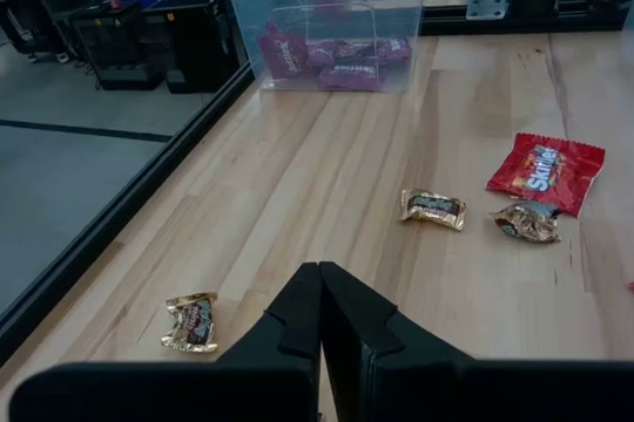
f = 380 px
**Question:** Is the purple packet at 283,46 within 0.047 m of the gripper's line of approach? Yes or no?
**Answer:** no

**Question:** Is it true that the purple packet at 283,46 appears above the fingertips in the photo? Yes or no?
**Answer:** yes

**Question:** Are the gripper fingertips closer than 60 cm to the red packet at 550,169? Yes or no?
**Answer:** yes

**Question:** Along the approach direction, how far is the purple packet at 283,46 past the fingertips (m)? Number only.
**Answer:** 0.436

